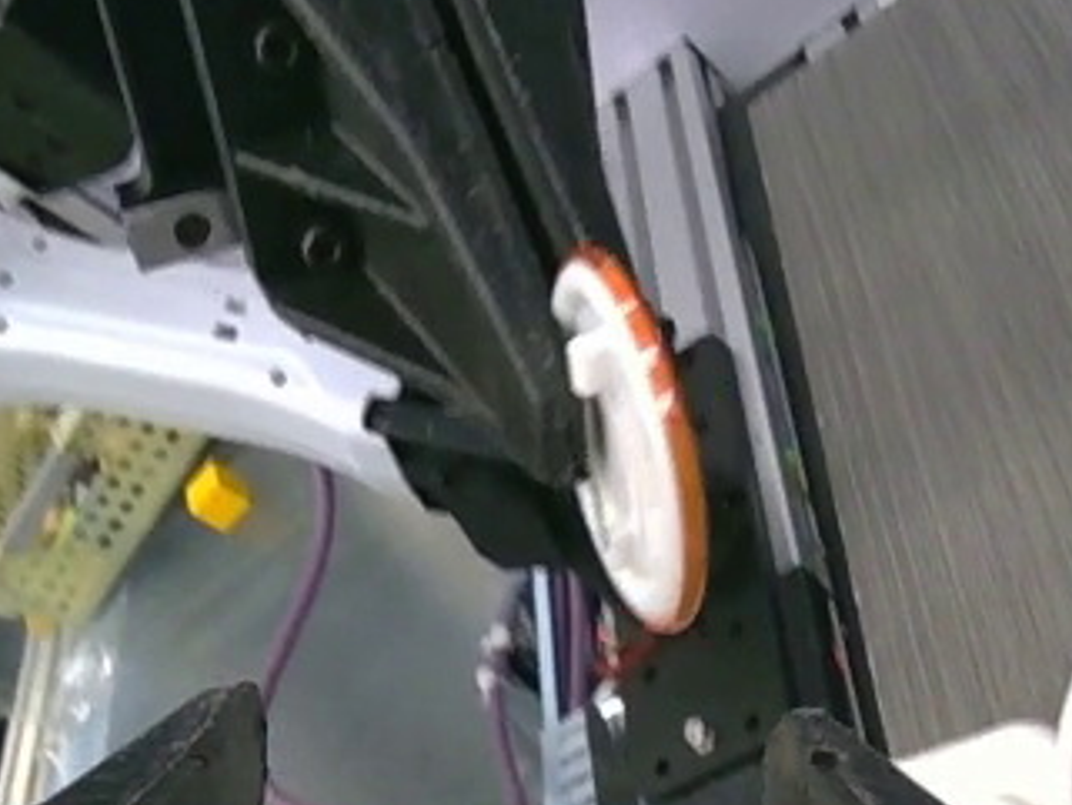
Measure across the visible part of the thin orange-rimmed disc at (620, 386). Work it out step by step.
Real size: about 4.3 cm
Edges: (592, 244), (670, 634)
Size in pixels = sqrt((670 - 592)^2 + (634 - 244)^2) = 398 px
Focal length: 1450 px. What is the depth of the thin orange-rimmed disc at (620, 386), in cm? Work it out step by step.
Distance from the camera = focal length * real size / size in pixels = 1450 * 4.3 / 398 = 15.7 cm
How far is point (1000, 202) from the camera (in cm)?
53.8
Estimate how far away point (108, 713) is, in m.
0.854
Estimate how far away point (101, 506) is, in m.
0.863
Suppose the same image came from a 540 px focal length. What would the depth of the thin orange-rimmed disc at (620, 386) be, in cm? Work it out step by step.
Distance from the camera = focal length * real size / size in pixels = 540 * 4.3 / 398 = 5.8 cm
